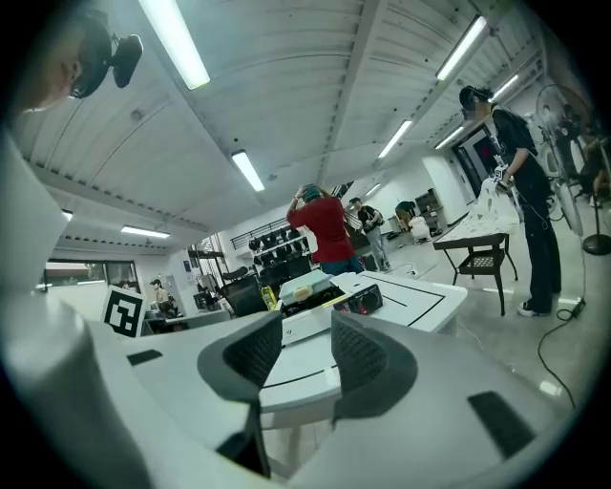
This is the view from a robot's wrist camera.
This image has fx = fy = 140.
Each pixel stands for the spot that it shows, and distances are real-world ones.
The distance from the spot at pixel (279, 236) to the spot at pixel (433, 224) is 4.35 m.
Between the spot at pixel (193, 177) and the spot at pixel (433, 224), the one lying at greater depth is the spot at pixel (433, 224).
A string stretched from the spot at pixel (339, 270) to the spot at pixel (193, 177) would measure 2.64 m.
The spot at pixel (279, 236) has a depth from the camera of 3.51 m.
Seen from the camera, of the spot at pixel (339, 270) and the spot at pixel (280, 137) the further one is the spot at pixel (280, 137).
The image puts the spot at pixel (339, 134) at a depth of 2.14 m.
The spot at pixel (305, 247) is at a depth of 3.42 m.
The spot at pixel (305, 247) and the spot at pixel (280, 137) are 2.34 m apart.
